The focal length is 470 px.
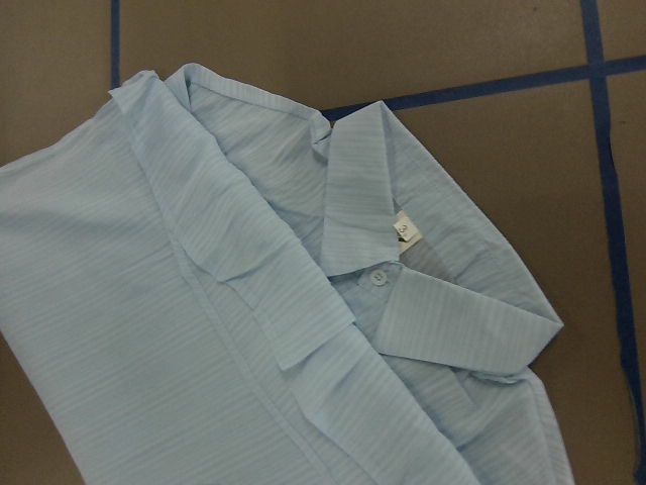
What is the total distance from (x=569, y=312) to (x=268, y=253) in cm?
21.0

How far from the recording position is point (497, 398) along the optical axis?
0.993 ft

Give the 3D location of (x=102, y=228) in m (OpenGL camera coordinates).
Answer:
(-0.191, 0.010, -0.402)

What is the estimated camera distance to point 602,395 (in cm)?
29.0

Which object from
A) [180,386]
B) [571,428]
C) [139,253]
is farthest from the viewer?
[139,253]

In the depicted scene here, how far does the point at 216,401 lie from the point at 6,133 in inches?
13.61

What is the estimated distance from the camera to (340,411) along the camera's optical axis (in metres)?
0.32

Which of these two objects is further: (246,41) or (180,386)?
(246,41)

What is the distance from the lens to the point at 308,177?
0.36 metres

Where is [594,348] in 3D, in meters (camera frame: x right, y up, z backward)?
(0.170, -0.068, -0.294)

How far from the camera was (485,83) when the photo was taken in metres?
0.33

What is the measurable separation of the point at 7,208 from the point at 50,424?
20.4 centimetres

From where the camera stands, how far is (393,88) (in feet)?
1.15

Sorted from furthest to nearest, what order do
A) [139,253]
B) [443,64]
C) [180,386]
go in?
[139,253] → [180,386] → [443,64]

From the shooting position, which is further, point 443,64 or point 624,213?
point 443,64

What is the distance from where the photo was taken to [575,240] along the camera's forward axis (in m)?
0.30

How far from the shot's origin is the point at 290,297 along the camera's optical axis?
1.131 feet

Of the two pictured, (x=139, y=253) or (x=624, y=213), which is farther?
(x=139, y=253)

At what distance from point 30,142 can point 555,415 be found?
0.50 meters

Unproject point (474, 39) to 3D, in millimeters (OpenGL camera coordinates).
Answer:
(109, 145, -337)

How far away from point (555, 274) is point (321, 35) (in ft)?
0.81

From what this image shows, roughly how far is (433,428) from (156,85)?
1.163 feet

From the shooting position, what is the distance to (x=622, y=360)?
28.9 centimetres
